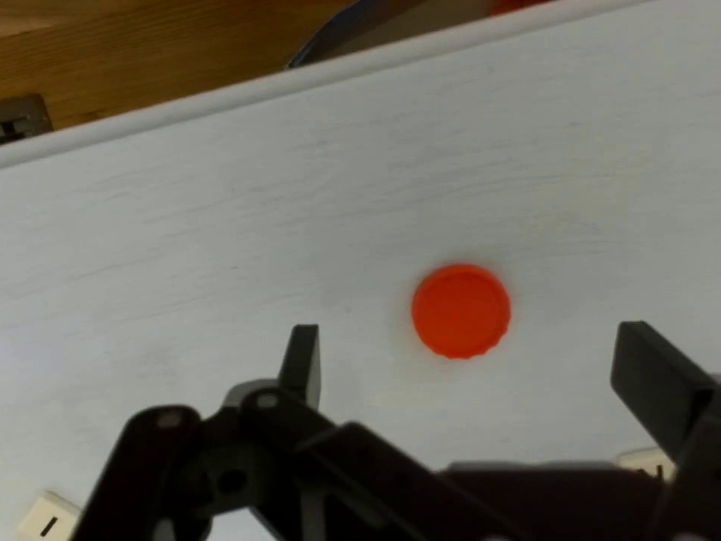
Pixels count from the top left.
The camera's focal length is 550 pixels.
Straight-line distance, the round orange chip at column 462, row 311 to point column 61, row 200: 0.135 m.
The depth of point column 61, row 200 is 0.179 m.
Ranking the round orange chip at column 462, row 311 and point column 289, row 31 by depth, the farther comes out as point column 289, row 31.
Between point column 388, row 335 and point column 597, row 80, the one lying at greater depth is point column 388, row 335.
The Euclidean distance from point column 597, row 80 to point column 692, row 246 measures 0.063 m.
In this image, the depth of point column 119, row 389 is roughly 0.198 m.
